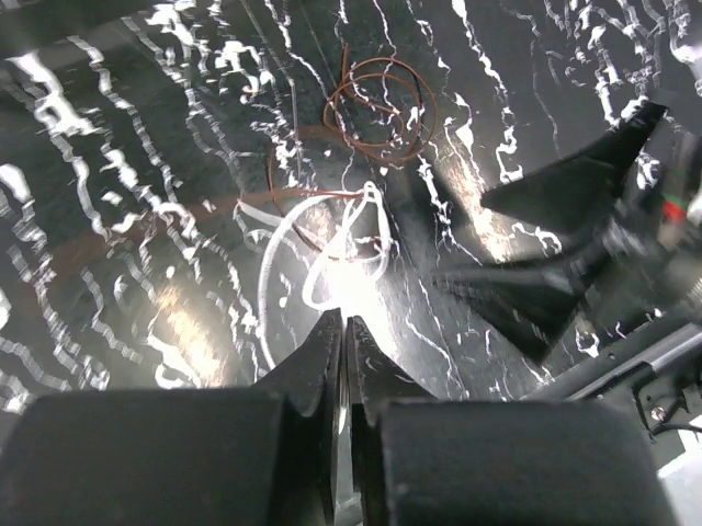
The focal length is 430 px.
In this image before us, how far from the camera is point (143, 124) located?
1.026ft

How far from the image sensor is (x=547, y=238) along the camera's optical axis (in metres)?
0.399

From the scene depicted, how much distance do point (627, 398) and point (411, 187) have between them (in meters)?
0.281

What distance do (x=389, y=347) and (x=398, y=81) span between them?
30.0 centimetres

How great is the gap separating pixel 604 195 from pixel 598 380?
243 mm

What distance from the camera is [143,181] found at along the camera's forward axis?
0.318 metres

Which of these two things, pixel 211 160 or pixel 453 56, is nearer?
pixel 211 160

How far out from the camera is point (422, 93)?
0.356 m

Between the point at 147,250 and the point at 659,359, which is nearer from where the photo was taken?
the point at 147,250

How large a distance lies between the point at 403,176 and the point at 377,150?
1.21 inches

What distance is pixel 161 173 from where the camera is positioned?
32.0 centimetres

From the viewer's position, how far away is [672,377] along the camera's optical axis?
41.3 cm

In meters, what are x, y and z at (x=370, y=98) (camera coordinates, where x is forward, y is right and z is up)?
(0.347, 0.014, 0.137)

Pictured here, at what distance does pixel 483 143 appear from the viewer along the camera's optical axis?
1.223 feet

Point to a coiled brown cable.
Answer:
(378, 104)

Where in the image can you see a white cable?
(272,249)

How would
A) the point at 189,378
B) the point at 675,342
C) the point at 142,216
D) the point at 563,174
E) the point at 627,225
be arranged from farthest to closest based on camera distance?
1. the point at 675,342
2. the point at 189,378
3. the point at 142,216
4. the point at 563,174
5. the point at 627,225

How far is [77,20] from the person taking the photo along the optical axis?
29.6 centimetres

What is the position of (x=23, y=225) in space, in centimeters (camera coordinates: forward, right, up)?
(30.4, -23.7, 3.0)
